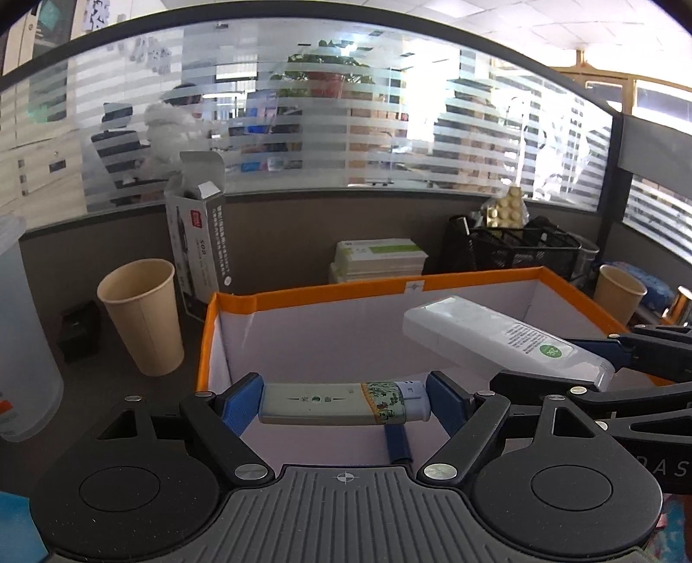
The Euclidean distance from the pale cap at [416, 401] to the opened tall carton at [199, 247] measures 24 cm.
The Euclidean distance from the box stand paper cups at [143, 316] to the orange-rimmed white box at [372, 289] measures 19 cm.
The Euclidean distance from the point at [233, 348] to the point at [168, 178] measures 21 cm.
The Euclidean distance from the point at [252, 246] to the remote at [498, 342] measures 28 cm.
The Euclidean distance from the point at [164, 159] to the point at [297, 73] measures 17 cm.
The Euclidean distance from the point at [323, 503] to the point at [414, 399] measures 10 cm.
